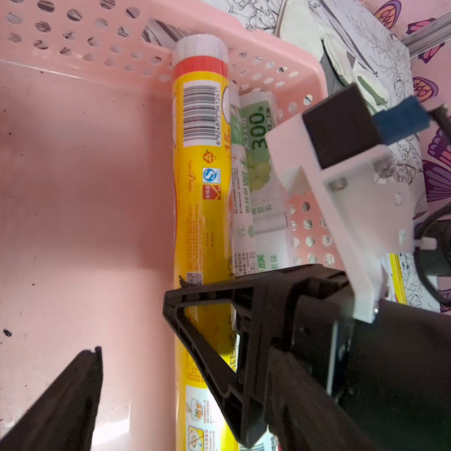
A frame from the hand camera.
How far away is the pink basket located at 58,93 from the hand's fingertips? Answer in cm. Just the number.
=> 19
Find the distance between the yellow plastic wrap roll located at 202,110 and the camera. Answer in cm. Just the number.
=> 17
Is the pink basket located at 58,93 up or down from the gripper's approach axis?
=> up
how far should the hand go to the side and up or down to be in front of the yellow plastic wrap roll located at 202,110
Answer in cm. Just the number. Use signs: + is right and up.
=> (+1, +6)
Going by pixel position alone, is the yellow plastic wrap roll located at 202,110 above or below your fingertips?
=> above
